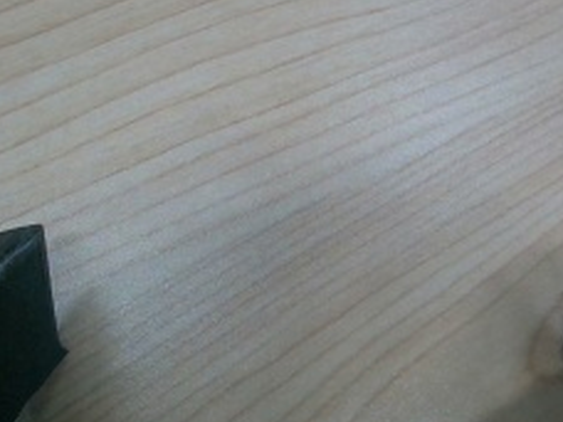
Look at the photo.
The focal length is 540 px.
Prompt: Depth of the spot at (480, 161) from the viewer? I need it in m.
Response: 0.135

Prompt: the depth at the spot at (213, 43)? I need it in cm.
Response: 14.7

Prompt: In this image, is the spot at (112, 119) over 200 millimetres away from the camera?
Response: No.

